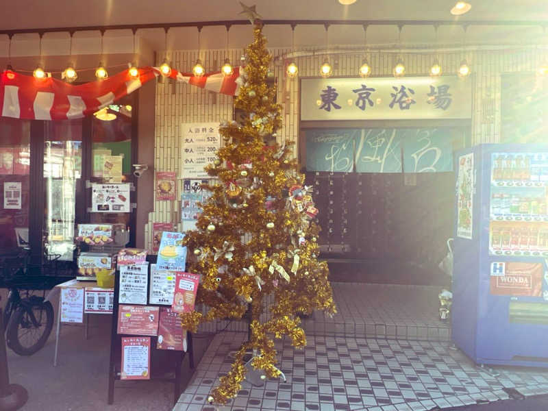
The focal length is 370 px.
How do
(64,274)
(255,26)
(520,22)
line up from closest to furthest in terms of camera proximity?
(255,26) → (520,22) → (64,274)

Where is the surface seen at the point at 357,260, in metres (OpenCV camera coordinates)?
(1.65, 1.08, 7.20)

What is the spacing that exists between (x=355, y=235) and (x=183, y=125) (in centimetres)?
385

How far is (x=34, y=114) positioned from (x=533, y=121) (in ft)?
24.6

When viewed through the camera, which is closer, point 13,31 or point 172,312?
point 172,312

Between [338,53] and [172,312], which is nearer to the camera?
[172,312]

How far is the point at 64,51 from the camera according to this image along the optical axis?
19.3 ft

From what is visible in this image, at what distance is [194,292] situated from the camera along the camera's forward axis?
11.0 feet

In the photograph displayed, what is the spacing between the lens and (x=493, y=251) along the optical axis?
4.05 meters

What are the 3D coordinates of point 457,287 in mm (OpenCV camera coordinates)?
(2282, 1015, 4539)

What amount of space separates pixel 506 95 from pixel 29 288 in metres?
7.30

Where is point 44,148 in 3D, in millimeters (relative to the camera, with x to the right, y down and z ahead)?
(-3933, -970, 6281)

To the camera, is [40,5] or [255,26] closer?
[255,26]

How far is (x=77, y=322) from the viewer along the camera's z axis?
4.17 meters

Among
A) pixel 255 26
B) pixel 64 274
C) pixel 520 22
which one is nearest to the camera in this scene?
pixel 255 26

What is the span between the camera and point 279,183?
336 cm

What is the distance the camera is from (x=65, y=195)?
625 cm

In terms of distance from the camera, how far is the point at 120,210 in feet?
19.5

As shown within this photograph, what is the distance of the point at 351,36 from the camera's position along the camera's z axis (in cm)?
550

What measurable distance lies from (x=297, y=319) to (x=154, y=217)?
3274mm

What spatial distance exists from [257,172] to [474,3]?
3.68m

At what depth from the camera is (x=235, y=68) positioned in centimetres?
532

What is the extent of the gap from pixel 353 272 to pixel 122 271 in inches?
187
